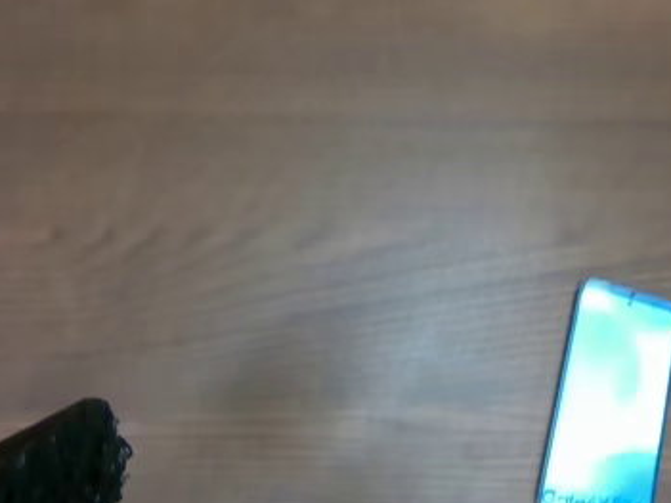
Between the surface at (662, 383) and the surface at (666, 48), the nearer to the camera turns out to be the surface at (662, 383).
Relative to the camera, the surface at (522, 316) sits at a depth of 0.43 m.
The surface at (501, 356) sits 0.42 m from the camera.
